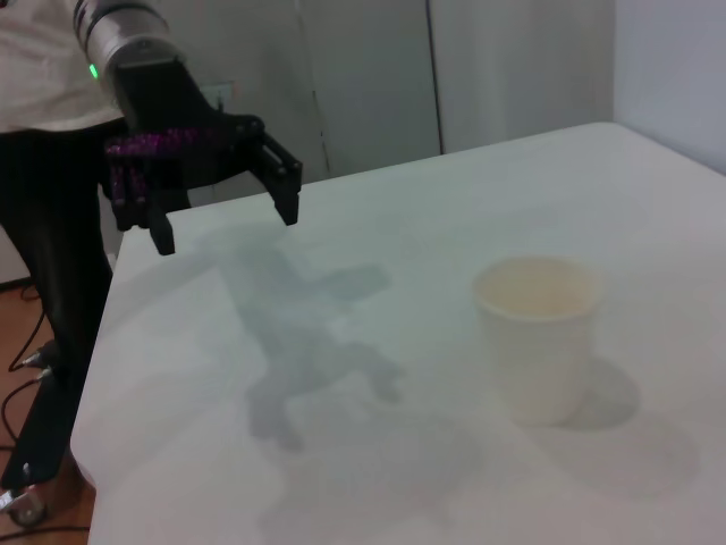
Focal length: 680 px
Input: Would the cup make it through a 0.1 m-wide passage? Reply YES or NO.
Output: YES
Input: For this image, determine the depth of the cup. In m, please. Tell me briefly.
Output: Maybe 0.430 m.
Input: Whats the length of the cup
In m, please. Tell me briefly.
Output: 0.103 m, roughly.
